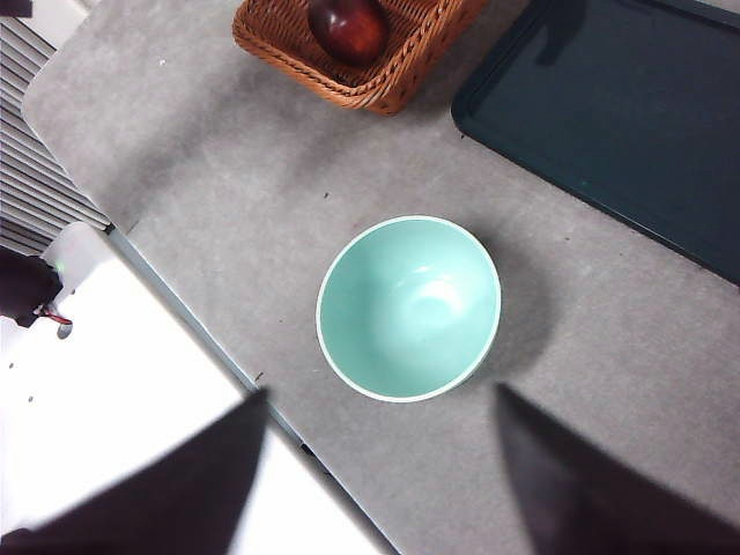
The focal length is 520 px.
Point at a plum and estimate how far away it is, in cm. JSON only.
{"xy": [347, 29], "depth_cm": 42.5}
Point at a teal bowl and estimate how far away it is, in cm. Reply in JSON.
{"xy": [408, 306], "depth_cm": 37.4}
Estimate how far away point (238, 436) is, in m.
0.10
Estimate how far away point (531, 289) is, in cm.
35.1
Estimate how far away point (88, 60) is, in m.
0.64
